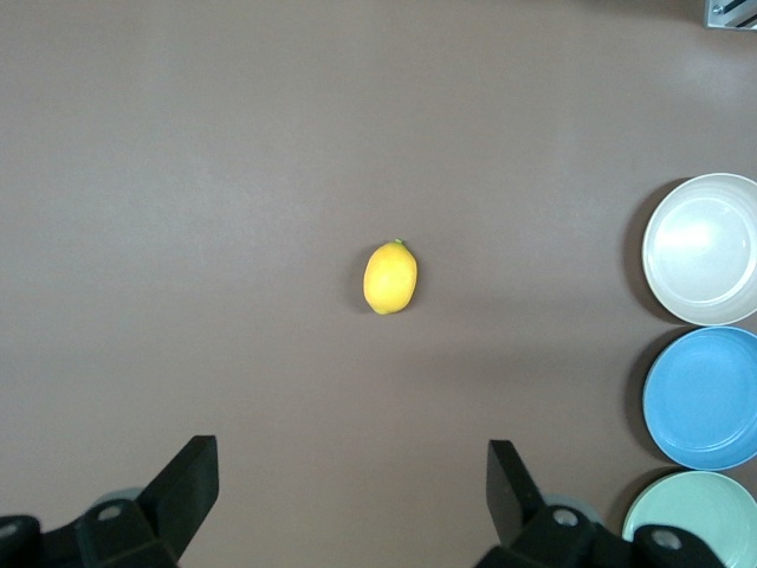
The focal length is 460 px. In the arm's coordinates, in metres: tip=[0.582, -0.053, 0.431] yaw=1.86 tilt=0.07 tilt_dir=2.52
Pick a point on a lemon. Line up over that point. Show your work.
Lemon: pixel (388, 277)
Going straight down, the gripper lands at: (357, 321)
Gap right in the image ≈ 0.037 m
Gap up in the image ≈ 0.058 m
Image right, in the arm's axes = (cos(yaw), sin(yaw)) = (cos(1.86), sin(1.86)) = (-0.285, 0.958)
Image up, in the arm's axes = (-sin(yaw), cos(yaw)) = (-0.958, -0.285)
Move = gap right · image right + gap up · image up = 0.037 · (-0.285, 0.958) + 0.058 · (-0.958, -0.285) = (-0.066, 0.019) m
New position = tip + move = (0.582, -0.053) + (-0.066, 0.019) = (0.516, -0.034) m
Length of the move = √((-0.066)² + 0.019²) = 0.069 m
Lined up before the move (within 0.02 m)? 0.069 ≥ 0.02, so no
